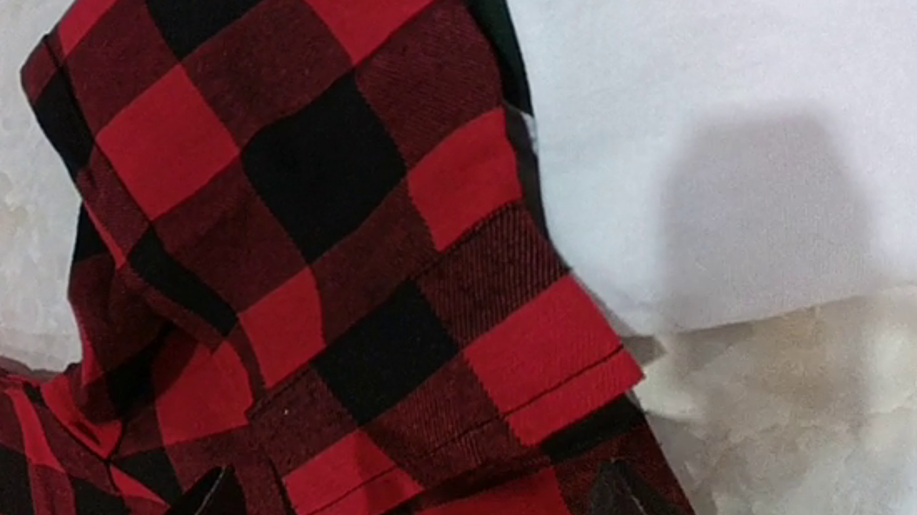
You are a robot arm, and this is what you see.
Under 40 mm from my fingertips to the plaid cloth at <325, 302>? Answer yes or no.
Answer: No
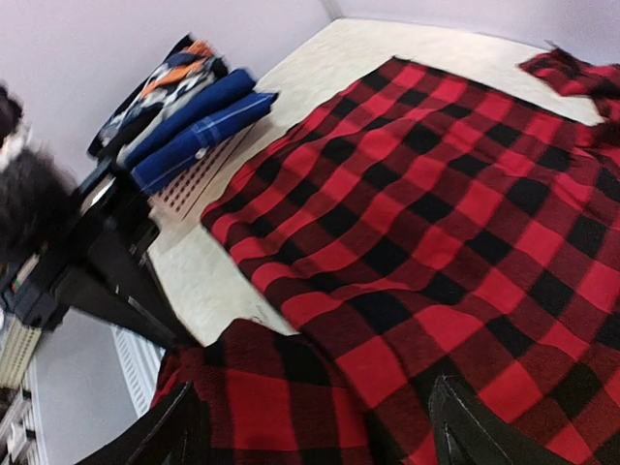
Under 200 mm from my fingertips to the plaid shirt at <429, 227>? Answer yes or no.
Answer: No
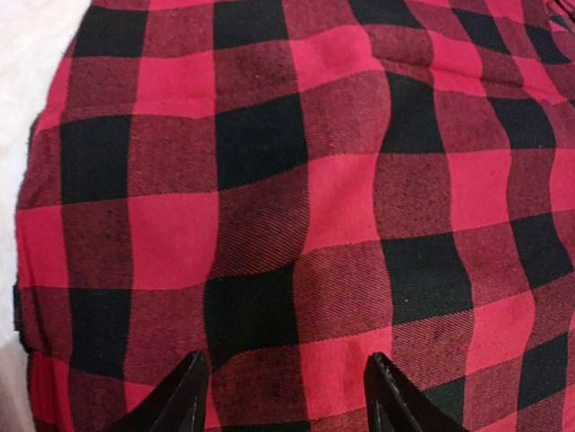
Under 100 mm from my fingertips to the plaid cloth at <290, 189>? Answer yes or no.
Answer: Yes
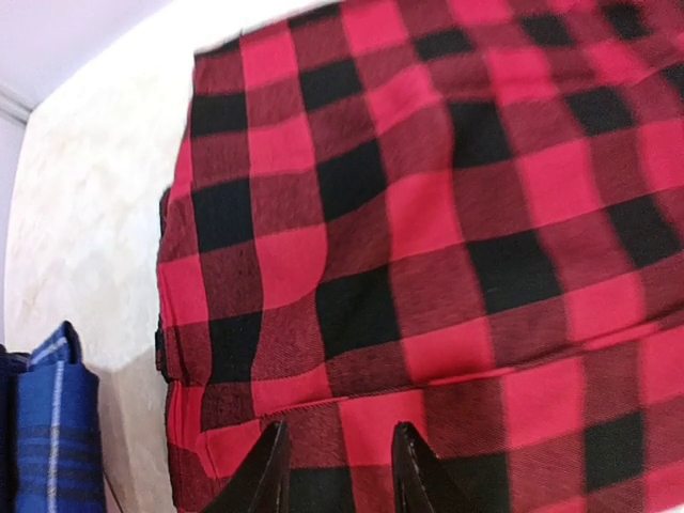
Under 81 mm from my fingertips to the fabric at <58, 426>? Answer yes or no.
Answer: No
